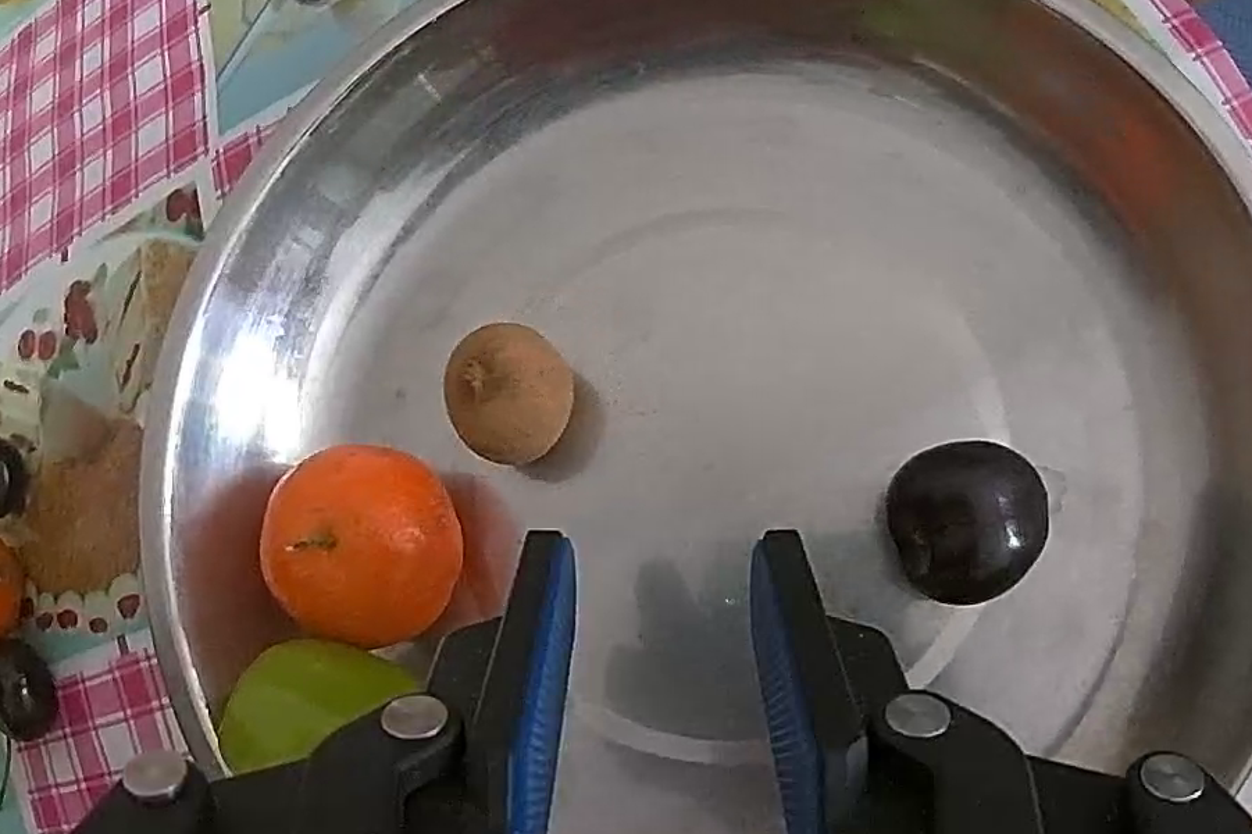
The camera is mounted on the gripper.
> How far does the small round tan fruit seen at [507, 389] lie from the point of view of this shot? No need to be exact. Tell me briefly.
The small round tan fruit seen at [507, 389] sits about 16 centimeters away.
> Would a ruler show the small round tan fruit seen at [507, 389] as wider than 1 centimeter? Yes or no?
Yes.
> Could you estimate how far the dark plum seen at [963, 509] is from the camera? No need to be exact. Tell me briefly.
The camera is 14 centimeters from the dark plum seen at [963, 509].
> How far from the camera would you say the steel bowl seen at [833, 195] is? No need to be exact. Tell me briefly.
It's roughly 18 centimeters from the lens.
